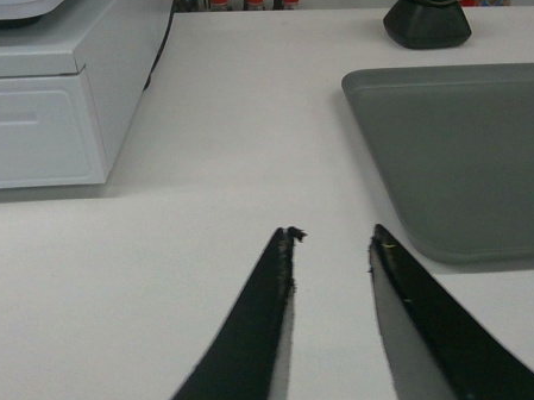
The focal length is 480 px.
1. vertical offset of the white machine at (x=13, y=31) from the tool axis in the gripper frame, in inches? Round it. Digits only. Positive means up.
-1
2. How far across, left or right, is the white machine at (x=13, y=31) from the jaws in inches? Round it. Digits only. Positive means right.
-7
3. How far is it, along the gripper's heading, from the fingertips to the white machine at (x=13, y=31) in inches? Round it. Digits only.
9
